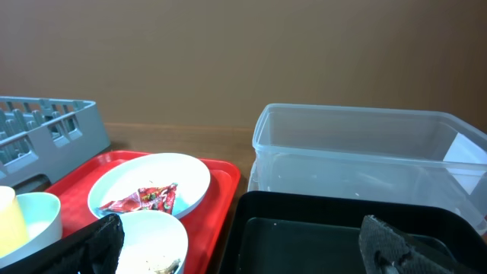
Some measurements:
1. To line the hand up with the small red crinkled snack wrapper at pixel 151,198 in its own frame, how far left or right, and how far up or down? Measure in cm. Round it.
Left by 12 cm / down by 14 cm
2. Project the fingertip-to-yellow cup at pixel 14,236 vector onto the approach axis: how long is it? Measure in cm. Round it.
12 cm
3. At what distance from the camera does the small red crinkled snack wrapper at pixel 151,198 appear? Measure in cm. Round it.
33 cm
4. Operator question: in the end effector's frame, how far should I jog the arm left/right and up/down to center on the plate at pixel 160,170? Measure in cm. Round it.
Left by 15 cm / down by 18 cm
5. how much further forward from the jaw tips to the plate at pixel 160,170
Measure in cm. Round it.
32 cm
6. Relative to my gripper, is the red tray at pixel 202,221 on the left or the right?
Left
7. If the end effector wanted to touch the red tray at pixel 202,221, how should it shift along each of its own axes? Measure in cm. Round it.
Left by 6 cm / down by 18 cm / forward by 19 cm
